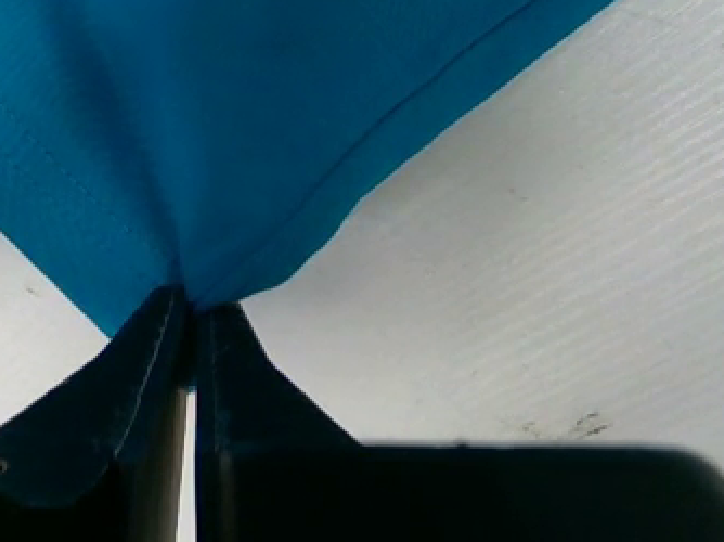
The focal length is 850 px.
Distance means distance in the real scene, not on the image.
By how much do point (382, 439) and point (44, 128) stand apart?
100 millimetres

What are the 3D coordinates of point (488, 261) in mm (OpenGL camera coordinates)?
(23, 2, -162)

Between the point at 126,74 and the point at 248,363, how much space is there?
60 millimetres

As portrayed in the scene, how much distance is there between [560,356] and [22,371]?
0.115 meters

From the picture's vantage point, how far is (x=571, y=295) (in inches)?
6.55

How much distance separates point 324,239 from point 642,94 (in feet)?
0.191

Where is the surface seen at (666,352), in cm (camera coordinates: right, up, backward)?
(5.8, -1.5, -17.5)

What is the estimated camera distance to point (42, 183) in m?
0.151

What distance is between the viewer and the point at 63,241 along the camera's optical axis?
159 millimetres

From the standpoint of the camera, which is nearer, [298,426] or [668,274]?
[298,426]

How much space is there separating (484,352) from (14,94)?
0.103 m

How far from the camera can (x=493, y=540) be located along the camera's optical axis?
3.4 cm

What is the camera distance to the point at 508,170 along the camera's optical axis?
0.490 ft

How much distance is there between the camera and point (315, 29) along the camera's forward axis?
0.435 feet

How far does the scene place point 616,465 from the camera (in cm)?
3.7

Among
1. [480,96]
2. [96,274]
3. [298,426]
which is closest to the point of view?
[298,426]

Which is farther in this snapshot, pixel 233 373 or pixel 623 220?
pixel 623 220

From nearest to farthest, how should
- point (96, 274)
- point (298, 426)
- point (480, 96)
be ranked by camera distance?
1. point (298, 426)
2. point (480, 96)
3. point (96, 274)

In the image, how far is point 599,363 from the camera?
6.97 inches

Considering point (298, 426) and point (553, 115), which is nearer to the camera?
point (298, 426)

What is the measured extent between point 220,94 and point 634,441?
115 mm

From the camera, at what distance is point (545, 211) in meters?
0.155

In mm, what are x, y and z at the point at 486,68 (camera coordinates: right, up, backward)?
(19, 32, -136)
